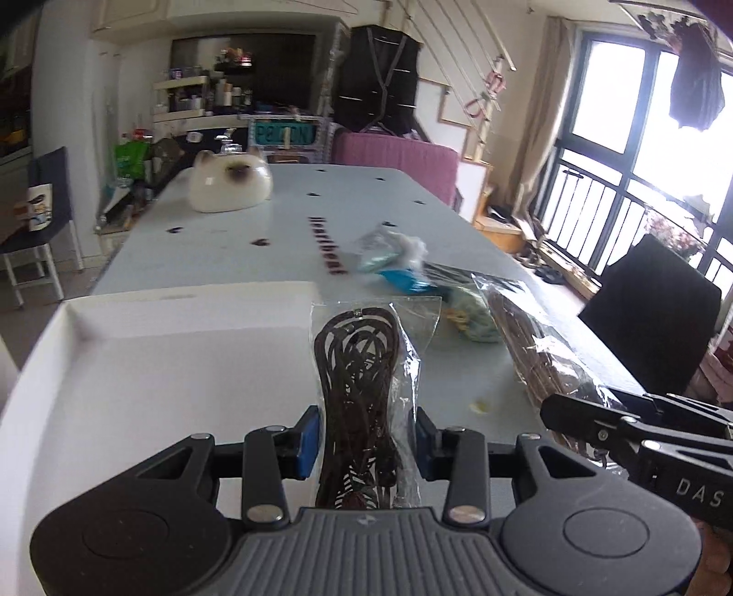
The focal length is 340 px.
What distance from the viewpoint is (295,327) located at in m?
0.339

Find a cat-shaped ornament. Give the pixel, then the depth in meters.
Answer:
(231, 186), 0.555 meters

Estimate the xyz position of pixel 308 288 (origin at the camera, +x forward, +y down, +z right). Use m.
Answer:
(0.319, -0.042, -0.053)

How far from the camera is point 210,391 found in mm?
259

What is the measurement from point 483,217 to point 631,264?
1.732 m

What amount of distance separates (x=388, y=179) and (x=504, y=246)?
76.48 inches

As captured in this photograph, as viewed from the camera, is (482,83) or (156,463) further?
(482,83)

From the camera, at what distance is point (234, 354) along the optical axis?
0.297 meters

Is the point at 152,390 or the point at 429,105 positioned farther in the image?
the point at 429,105

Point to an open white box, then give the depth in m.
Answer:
[151,367], 0.266 m

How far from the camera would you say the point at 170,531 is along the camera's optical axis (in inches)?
1.89

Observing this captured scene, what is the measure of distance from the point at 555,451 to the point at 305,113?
2.059 metres

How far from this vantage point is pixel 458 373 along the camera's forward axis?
325 millimetres

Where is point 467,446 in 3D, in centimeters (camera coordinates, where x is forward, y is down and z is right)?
(8.6, 3.0, 2.7)

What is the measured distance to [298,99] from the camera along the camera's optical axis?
1812 millimetres

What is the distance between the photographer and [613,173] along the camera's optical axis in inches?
71.86

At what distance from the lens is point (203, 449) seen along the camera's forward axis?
0.271 ft

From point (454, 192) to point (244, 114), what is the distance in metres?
1.420

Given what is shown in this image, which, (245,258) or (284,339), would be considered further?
(245,258)
